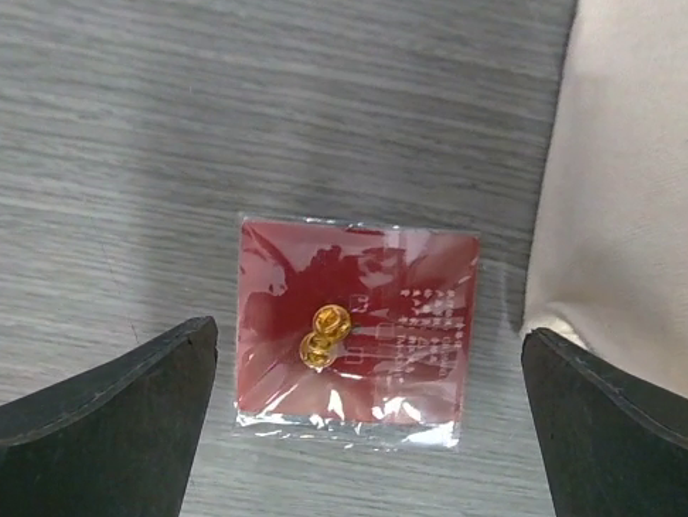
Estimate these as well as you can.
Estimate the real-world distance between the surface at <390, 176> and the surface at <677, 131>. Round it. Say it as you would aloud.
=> Seven centimetres
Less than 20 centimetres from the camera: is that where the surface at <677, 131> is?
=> Yes
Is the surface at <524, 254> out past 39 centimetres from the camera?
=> No
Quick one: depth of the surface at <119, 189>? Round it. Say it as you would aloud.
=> Sixteen centimetres
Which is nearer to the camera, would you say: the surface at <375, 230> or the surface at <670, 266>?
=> The surface at <670, 266>
